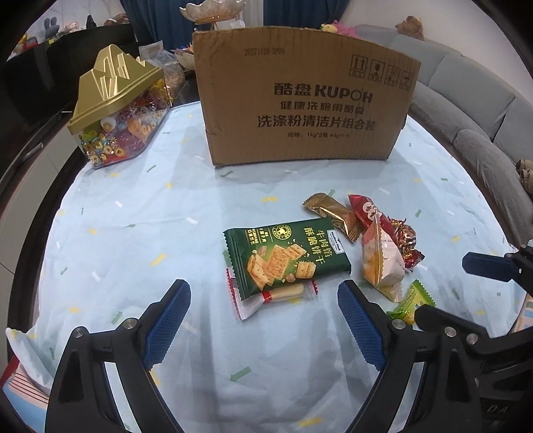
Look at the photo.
At full length, the green cracker pack at (270, 256) measures close to 8.3 centimeters.
From where the picture was taken, the gold wrapper at (320, 203) is about 18.2 centimeters away.
In this image, the depth of the green cracker pack at (270, 256) is roughly 13.8 centimeters.
Taking depth into account, the gold wrapper at (320, 203) and the green cracker pack at (270, 256) are 7.6 centimeters apart.
